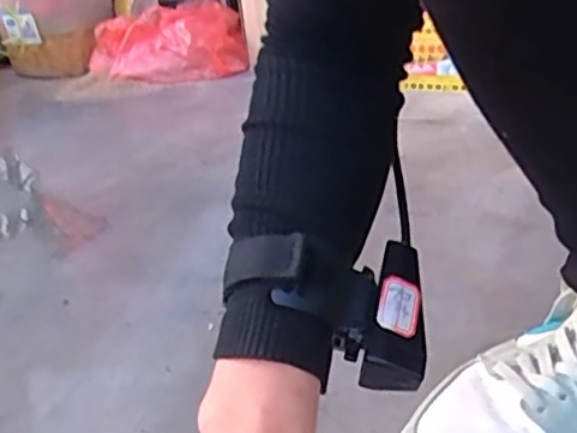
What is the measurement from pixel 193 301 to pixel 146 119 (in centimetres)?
58.4

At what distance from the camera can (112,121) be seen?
3.638ft

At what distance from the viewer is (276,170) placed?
0.329 meters

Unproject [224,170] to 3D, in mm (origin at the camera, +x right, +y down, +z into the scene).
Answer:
(-79, -57, 868)

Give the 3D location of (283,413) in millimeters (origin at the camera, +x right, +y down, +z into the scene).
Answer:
(-2, 82, 290)

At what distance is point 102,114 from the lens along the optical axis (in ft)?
3.774

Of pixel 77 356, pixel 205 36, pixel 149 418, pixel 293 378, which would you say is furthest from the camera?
pixel 205 36

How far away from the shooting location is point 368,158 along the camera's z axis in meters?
0.354

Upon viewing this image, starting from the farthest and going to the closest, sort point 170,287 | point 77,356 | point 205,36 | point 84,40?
point 84,40 → point 205,36 → point 170,287 → point 77,356

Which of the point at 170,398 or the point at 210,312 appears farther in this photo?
the point at 210,312

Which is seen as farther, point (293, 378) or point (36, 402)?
point (36, 402)

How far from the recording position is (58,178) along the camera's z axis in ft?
3.009

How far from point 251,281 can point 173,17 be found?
104.6 cm

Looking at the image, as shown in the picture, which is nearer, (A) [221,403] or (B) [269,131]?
(A) [221,403]

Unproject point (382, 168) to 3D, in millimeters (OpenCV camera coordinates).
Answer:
(48, -25, 358)

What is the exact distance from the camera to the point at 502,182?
2.426ft

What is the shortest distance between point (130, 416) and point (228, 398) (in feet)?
0.663

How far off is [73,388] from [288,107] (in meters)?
0.296

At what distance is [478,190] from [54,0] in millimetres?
983

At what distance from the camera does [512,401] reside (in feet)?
1.262

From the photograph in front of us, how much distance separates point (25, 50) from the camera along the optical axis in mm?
1381

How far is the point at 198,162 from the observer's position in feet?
2.981

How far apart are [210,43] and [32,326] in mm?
771
